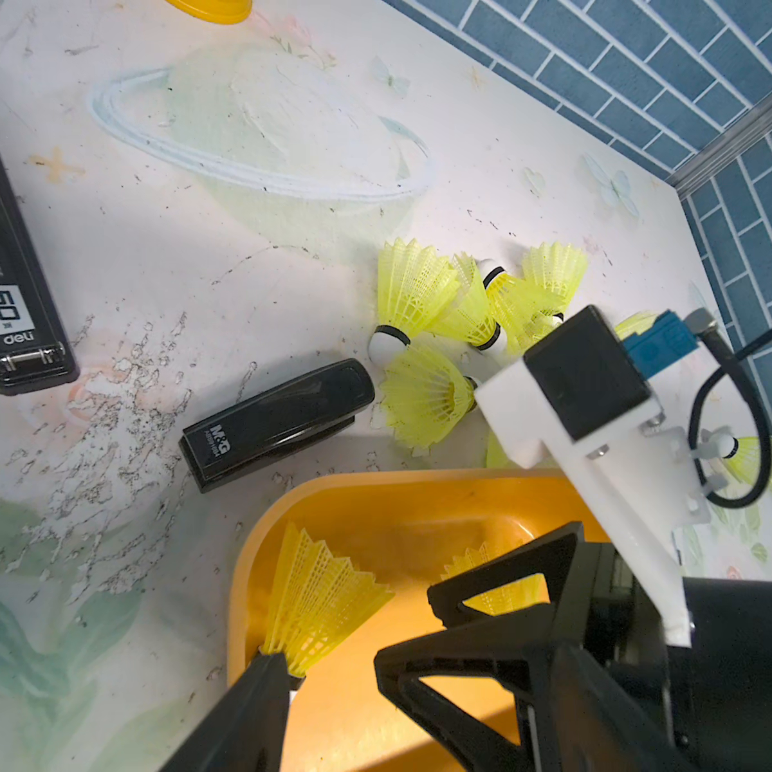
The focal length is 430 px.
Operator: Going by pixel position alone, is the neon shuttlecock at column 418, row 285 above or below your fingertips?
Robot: above
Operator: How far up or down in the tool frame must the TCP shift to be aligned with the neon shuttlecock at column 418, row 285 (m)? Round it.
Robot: up 0.03
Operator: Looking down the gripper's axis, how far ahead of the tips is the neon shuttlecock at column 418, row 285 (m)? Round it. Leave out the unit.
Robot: 0.24
